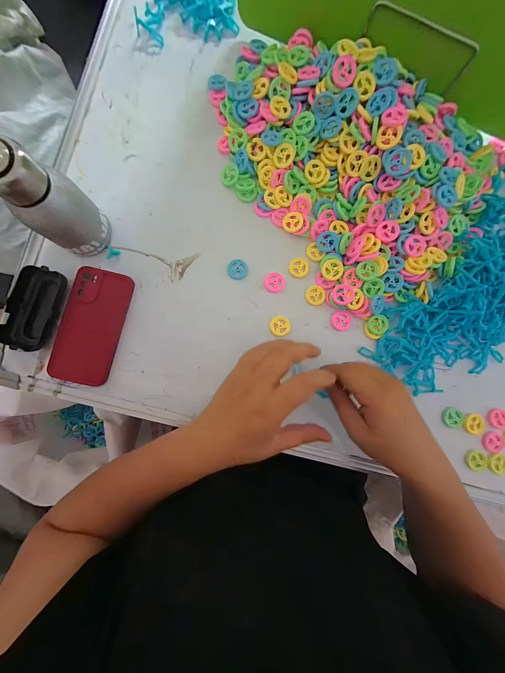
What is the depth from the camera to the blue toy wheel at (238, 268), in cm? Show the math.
Opposite edges: (226, 269), (248, 269)
True span parallel to the image plane ≈ 3.3 cm
Span in pixels = 248 - 226 = 22 px
Focal length ≈ 230 px
Distance from the camera = focal length · true span / span in pixels = 230 · 3.3 / 22 = 34.5 cm
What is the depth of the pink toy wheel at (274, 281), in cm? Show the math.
Opposite edges: (263, 282), (285, 282)
True span parallel to the image plane ≈ 3.2 cm
Span in pixels = 285 - 263 = 22 px
Distance from the camera = focal length · true span / span in pixels = 230 · 3.2 / 22 = 33.5 cm
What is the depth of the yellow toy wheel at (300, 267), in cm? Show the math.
Opposite edges: (298, 257), (298, 278)
True span parallel to the image plane ≈ 3.2 cm
Span in pixels = 278 - 257 = 21 px
Distance from the camera = focal length · true span / span in pixels = 230 · 3.2 / 21 = 35.0 cm
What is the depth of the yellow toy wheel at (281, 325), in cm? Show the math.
Opposite edges: (269, 327), (290, 327)
True span parallel to the image plane ≈ 3.3 cm
Span in pixels = 290 - 269 = 21 px
Distance from the camera = focal length · true span / span in pixels = 230 · 3.3 / 21 = 36.1 cm
